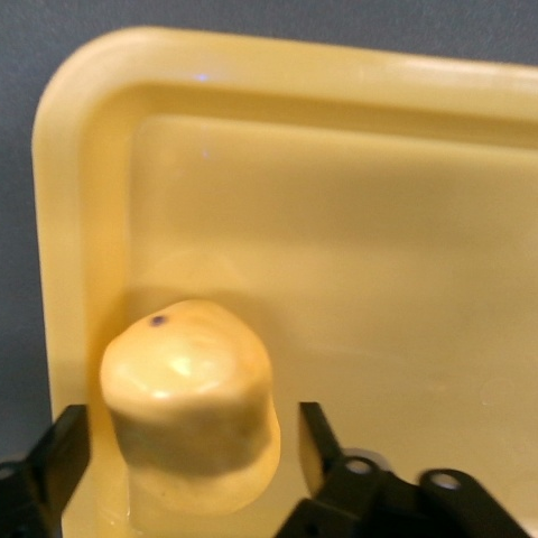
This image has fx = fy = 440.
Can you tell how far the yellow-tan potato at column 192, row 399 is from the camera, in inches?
5.7

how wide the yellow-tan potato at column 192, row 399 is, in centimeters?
5.9

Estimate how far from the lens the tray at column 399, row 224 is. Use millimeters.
172

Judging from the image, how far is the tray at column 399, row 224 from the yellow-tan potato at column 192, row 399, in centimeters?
10.5

